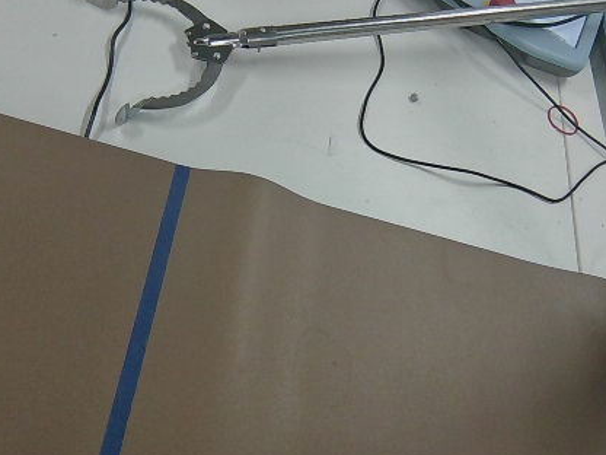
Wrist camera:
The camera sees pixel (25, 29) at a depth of 61 centimetres.
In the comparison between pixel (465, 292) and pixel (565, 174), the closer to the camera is pixel (465, 292).
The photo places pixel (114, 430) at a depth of 37 centimetres.
